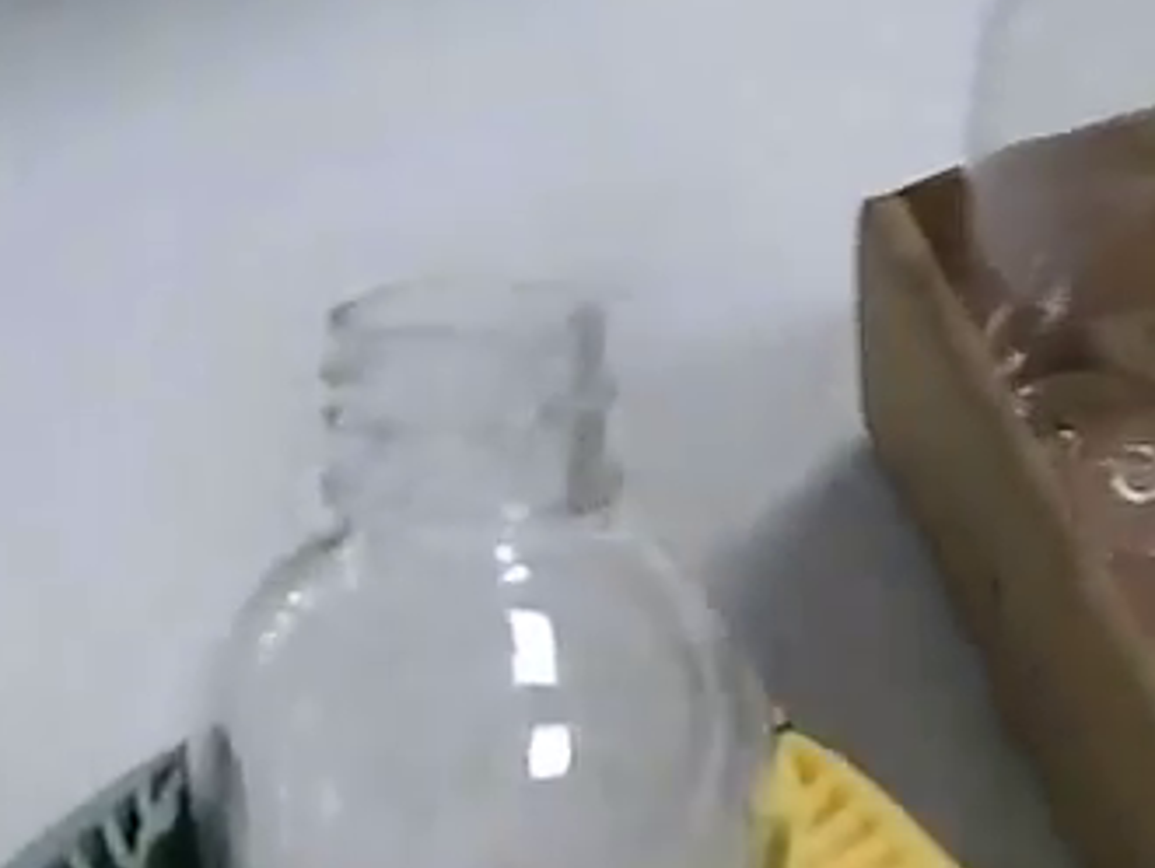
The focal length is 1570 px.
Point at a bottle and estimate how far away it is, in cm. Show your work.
Pixel: (488, 743)
Opposite edges: (229, 824), (750, 824)
Size in pixels = 750 - 229 = 521 px
True size: about 3.6 cm
Depth = focal length * true size / size in pixels = 1570 * 3.6 / 521 = 10.8 cm
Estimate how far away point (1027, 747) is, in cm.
21.7
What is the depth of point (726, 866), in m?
0.108
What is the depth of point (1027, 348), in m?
0.193
